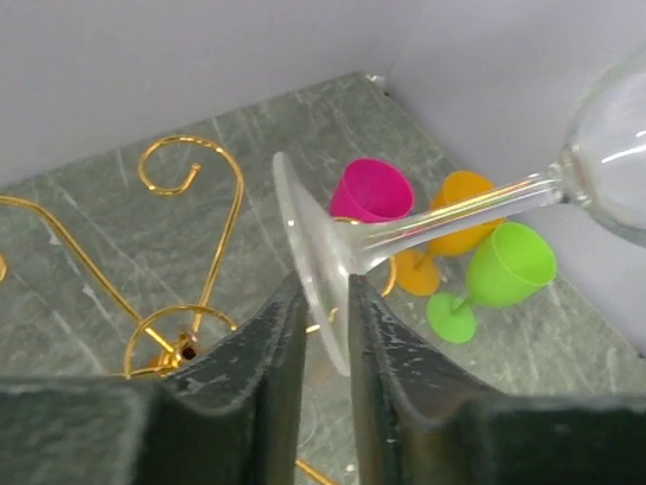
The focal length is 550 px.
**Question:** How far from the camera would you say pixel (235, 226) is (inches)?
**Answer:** About 27.6 inches from the camera.

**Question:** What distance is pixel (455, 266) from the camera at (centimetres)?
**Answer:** Around 78.9 centimetres.

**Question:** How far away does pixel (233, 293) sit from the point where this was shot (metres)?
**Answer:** It's roughly 0.646 metres from the lens.

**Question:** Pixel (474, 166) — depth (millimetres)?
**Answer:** Close to 943 millimetres.

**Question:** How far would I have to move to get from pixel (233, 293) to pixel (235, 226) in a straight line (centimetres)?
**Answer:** Roughly 9.6 centimetres.

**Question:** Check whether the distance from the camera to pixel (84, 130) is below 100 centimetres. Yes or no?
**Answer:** Yes

